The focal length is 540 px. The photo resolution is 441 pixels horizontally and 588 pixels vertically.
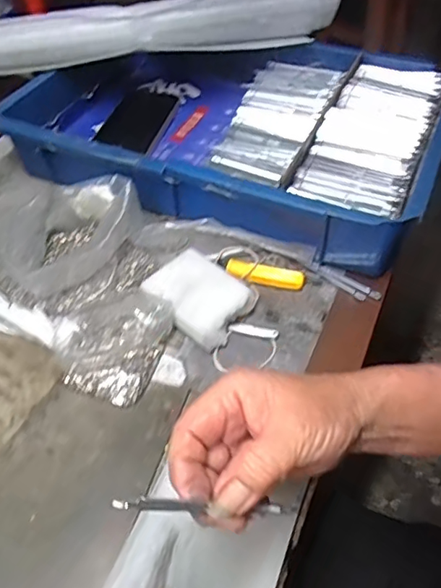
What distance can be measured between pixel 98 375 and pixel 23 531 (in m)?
0.12

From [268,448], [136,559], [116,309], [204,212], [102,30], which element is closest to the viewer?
[268,448]

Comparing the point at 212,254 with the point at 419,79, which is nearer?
the point at 212,254

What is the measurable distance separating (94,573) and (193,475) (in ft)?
0.44

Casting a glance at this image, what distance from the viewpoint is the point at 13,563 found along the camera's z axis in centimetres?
33.8

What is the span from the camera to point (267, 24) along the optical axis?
1.892ft

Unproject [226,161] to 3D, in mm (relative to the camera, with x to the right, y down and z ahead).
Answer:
(7, -142, 568)

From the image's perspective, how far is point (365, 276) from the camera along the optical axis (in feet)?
1.58

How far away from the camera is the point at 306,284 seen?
0.47m

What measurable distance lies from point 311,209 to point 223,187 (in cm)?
7.9

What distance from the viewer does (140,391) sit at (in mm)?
409

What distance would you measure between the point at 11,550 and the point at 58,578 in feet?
0.12

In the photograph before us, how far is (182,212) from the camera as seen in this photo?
0.52 m

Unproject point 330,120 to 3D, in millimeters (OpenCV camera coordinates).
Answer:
(107, -168, 514)

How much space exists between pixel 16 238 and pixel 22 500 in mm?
210

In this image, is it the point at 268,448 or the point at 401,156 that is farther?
the point at 401,156

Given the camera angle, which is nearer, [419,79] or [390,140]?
[390,140]

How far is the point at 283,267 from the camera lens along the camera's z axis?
49.7 cm

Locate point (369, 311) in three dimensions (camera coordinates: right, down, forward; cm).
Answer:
(12.8, 1.5, 46.1)

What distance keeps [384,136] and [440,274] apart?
0.94 meters

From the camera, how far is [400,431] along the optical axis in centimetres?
30.6

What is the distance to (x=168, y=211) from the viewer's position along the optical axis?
0.53 m

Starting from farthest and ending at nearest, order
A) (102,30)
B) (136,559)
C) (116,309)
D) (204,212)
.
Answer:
(102,30)
(204,212)
(116,309)
(136,559)
